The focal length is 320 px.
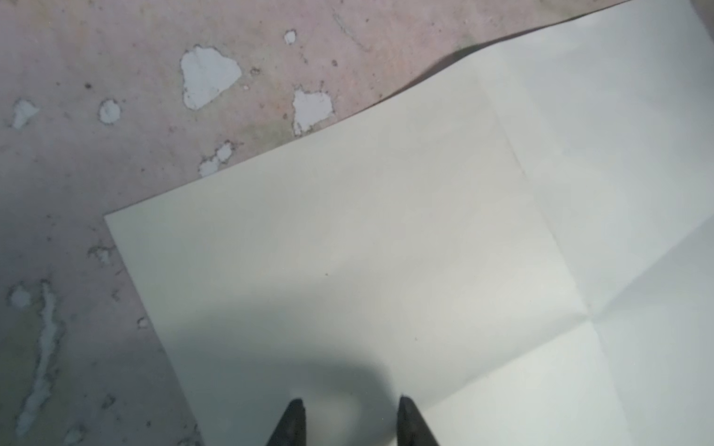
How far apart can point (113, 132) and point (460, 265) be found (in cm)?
12.2

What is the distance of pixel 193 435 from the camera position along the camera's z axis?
95mm

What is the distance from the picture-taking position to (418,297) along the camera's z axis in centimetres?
11.1

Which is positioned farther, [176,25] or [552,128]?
[552,128]

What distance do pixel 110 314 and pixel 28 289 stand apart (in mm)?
23

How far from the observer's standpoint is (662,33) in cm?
14.4

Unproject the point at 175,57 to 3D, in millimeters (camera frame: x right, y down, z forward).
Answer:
(-60, -51, 104)

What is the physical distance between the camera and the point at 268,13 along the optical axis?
111 mm

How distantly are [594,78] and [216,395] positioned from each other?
0.594 ft

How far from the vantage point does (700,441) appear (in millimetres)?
116

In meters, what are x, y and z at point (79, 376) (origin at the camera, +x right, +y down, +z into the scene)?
(-0.083, 0.043, 0.091)

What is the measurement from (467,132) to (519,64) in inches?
1.43

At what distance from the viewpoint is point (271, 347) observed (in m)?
0.102

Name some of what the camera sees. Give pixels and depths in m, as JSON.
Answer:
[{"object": "letter", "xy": [398, 238], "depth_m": 0.112}]

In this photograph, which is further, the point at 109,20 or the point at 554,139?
the point at 554,139

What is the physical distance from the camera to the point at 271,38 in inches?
4.37

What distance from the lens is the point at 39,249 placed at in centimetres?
9.2
